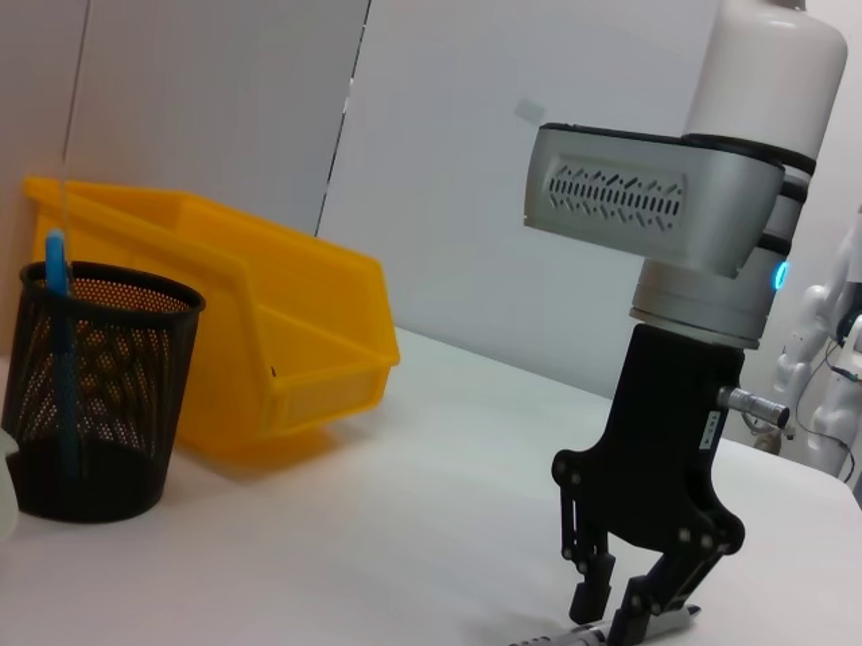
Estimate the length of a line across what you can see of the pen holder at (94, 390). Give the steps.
Actual span ~ 12.9 cm
Opposite edges: (61, 522), (117, 267)
Span in pixels = sqrt((117 - 61)**2 + (522 - 267)**2) = 261 px
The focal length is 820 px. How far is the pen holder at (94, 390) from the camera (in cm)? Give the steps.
Depth = focal length * actual span / span in pixels = 820 * 12.9 / 261 = 40.5 cm
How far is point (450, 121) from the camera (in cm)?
86.1
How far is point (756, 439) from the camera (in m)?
2.347
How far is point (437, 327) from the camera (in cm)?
90.5
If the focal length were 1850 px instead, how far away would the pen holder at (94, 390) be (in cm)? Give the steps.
Depth = focal length * actual span / span in pixels = 1850 * 12.9 / 261 = 91.4 cm
